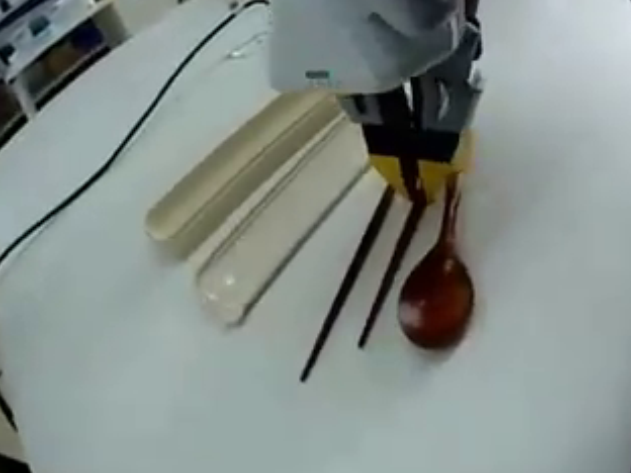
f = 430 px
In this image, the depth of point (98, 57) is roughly 3793 millimeters.
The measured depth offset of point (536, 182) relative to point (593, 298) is 63 millimeters.
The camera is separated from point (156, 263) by 330 millimeters.
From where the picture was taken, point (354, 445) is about 193 millimeters away.
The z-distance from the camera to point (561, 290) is 209 millimeters.
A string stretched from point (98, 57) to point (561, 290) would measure 4761 millimeters.
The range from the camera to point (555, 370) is 182 millimeters.
